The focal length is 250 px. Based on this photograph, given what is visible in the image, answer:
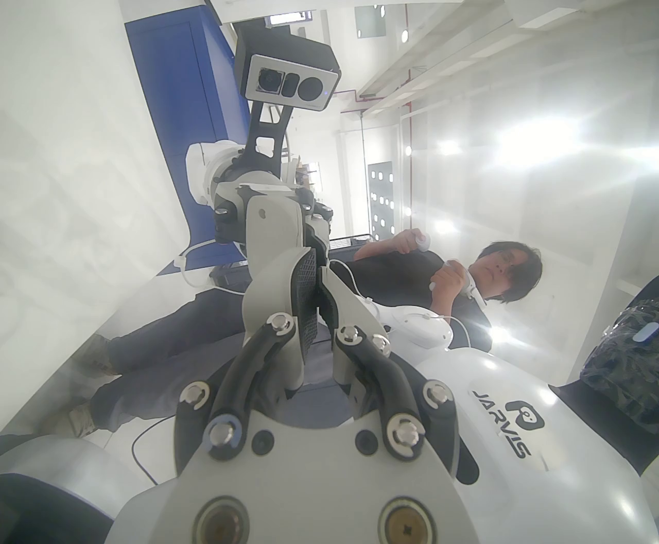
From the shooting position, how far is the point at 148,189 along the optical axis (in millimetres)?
479

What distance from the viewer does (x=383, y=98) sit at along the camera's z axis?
6726 millimetres

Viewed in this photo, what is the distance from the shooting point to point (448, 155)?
536.5 cm

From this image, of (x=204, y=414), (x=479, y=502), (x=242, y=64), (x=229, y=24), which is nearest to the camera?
(x=204, y=414)

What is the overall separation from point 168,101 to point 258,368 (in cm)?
75.9

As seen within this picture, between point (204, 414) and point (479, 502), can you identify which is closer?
point (204, 414)

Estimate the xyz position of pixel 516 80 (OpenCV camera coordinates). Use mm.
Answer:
(3163, -3086, 3658)

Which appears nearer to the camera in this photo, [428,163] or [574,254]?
[574,254]

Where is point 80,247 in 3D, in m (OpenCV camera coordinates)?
(-0.315, -0.032, 0.306)

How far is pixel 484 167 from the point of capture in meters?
4.609

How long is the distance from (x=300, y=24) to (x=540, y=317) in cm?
765.6

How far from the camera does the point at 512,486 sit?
0.622 ft

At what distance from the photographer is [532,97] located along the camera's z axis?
3.513 metres

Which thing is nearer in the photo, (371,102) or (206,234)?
(206,234)

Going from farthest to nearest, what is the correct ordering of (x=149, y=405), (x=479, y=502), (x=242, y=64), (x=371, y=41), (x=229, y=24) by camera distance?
1. (x=371, y=41)
2. (x=229, y=24)
3. (x=149, y=405)
4. (x=479, y=502)
5. (x=242, y=64)

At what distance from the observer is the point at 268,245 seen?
15.3 centimetres

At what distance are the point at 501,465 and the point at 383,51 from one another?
7.748 metres

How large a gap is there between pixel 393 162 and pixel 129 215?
25.151 feet

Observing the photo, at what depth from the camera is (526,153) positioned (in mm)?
3818

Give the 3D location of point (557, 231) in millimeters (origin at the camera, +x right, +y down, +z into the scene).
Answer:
(3720, -639, 3648)

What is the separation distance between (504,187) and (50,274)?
567.7 cm

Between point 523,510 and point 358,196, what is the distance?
24.866 feet

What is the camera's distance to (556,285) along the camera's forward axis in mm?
3872
